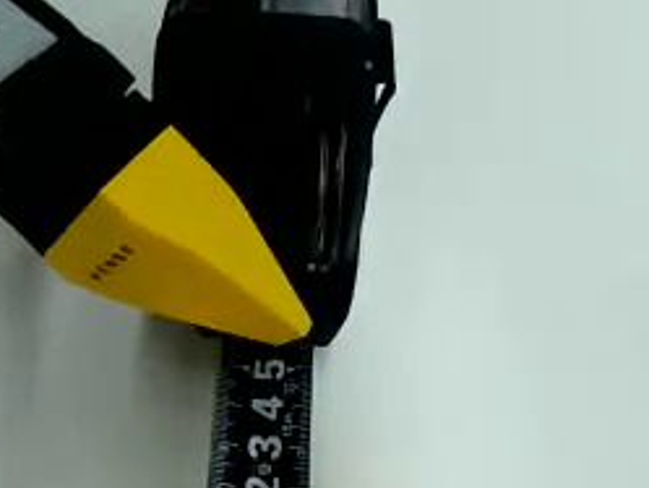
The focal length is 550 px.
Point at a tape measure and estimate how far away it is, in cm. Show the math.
Location: (261, 411)
Edges: (213, 458), (309, 460)
Size in the image = √((309 - 213)² + (460 - 458)²) = 96 px
Physical size ≈ 2.2 cm
Depth = focal length · physical size / size in the image = 550 · 2.2 / 96 = 12.6 cm
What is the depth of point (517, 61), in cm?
19.7
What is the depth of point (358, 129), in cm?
10.0
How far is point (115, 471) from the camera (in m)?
0.138
